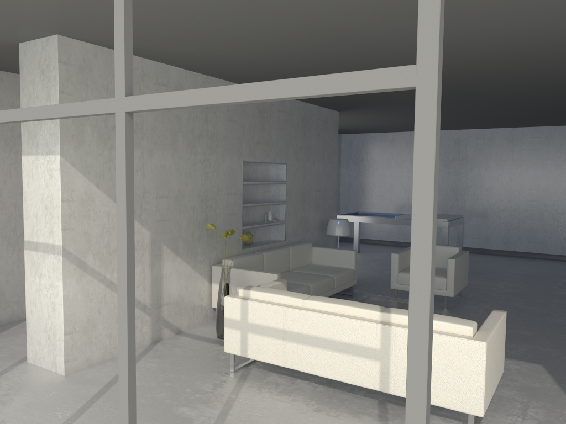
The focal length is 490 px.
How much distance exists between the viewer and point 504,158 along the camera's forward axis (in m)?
9.53

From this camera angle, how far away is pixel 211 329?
15.8 ft

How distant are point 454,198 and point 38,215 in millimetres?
8314

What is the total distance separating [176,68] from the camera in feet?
14.8

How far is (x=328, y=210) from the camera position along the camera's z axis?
7.29 meters

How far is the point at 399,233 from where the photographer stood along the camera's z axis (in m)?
10.7

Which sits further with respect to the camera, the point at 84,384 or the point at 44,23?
the point at 84,384

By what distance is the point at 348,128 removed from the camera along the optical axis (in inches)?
391

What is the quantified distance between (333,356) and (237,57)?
251 cm

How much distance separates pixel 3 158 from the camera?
4.82 metres

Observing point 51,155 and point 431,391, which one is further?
point 51,155

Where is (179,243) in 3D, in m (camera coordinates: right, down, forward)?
(-0.98, 0.30, 4.65)

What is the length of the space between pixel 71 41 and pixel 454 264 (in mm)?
4422

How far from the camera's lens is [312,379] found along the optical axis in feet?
12.0

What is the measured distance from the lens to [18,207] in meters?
4.97

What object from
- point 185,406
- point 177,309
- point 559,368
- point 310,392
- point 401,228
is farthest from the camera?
point 401,228

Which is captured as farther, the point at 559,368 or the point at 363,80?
the point at 559,368

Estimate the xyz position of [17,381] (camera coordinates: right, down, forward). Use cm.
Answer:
(-192, 123, 355)

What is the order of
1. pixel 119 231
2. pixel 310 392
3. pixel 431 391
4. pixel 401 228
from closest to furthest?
pixel 119 231 → pixel 431 391 → pixel 310 392 → pixel 401 228

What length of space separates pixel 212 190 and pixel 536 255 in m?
7.10

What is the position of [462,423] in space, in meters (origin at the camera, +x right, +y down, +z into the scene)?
(1.11, 1.31, 3.02)

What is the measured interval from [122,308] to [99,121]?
2.53 meters

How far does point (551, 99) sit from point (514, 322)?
2842 mm
